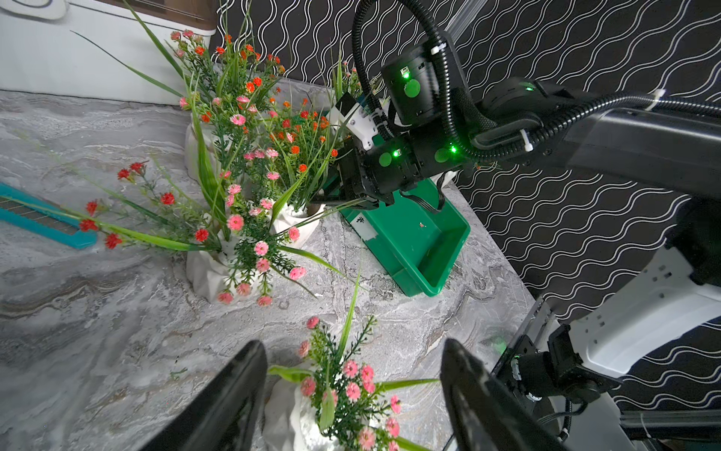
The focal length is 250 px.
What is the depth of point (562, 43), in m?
0.612
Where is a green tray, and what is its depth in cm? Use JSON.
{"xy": [414, 240], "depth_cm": 54.4}
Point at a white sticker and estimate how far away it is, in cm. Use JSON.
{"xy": [361, 224], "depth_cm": 44.0}
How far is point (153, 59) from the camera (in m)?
0.326
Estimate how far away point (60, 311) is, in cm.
22.3
